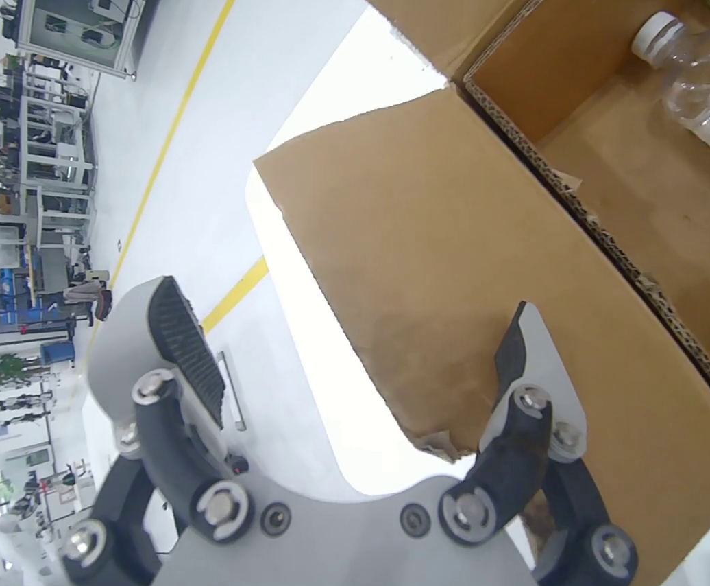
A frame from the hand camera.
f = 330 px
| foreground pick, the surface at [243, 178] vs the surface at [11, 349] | surface at [243, 178] |
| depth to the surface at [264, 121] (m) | 1.53 |
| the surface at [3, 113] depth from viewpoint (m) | 3.33 |
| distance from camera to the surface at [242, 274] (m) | 1.73 |
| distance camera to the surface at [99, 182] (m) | 3.46 |
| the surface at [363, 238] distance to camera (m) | 0.17 |
